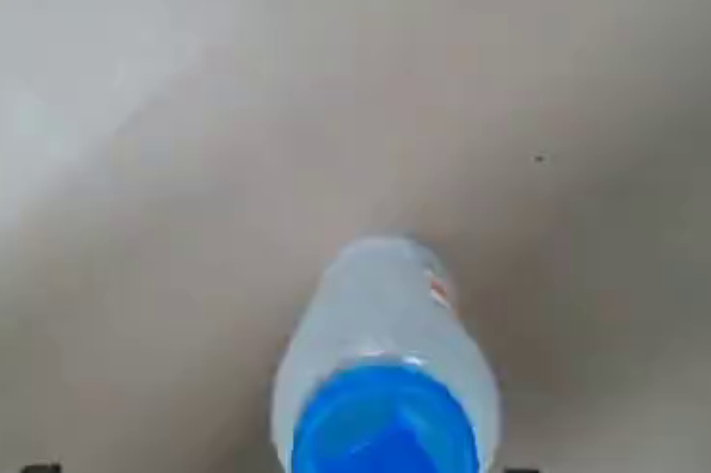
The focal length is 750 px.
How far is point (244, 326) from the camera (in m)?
0.492
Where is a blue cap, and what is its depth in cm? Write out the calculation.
Pixel: (386, 472)
Edges: (292, 472), (478, 472)
Span in the image = 478 - 292 = 186 px
Real span ~ 5.8 cm
Distance from the camera = focal length * real span / span in the image = 750 * 5.8 / 186 = 23.4 cm
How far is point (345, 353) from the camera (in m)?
0.263
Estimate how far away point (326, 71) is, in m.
0.464
